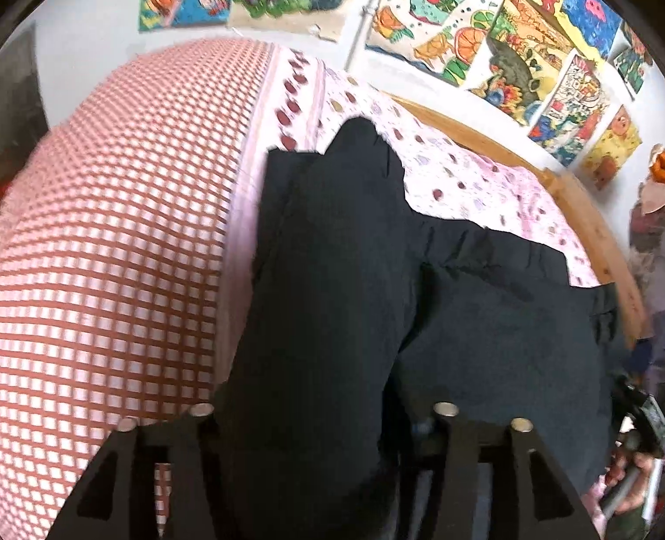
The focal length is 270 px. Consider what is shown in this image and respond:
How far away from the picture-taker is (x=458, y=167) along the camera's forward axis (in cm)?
37.0

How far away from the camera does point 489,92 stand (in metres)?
0.508

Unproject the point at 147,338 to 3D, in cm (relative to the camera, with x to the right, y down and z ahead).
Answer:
(-8.9, 3.1, 10.6)

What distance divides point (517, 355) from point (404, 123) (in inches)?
13.65

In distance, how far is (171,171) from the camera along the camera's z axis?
13.3 cm

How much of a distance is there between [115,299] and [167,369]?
1.70 inches

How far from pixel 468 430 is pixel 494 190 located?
437mm

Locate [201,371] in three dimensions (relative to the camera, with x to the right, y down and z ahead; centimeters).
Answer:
(-6.5, 5.0, 11.7)

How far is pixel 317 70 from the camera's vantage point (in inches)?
10.11

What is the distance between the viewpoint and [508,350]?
0.128m

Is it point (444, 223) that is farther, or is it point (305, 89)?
point (305, 89)

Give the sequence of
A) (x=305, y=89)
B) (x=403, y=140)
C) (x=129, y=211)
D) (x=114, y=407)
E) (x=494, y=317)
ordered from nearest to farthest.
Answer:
(x=114, y=407) < (x=129, y=211) < (x=494, y=317) < (x=305, y=89) < (x=403, y=140)

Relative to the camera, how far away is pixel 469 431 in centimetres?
6.2

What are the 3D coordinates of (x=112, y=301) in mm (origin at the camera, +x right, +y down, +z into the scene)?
(-106, 13, 98)

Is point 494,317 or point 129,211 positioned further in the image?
point 494,317

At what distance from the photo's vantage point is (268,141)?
18.6cm

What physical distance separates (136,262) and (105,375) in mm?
59

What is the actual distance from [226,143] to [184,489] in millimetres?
186

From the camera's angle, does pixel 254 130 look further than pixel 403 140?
No

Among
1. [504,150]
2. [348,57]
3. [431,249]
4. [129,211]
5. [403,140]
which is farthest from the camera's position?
[504,150]

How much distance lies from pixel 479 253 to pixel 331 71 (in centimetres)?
28.1

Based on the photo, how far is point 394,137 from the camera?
32.5 centimetres

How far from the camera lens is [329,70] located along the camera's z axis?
0.277 metres
